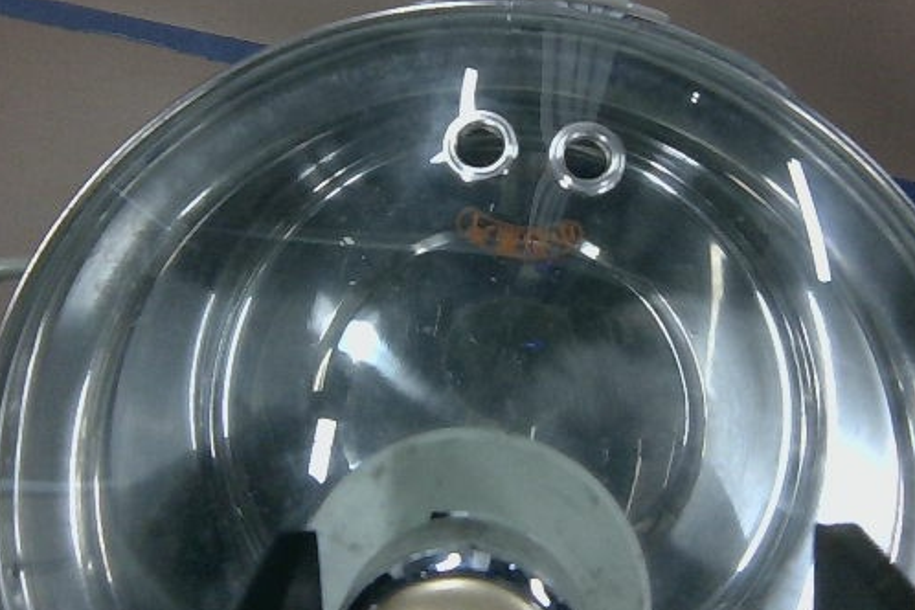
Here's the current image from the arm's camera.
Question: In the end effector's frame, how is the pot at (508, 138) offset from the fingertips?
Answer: 1.0 cm to the left, 7.7 cm up and 5.8 cm forward

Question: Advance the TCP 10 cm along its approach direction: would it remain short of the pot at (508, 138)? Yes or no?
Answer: no

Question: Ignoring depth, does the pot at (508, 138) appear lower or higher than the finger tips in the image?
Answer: higher

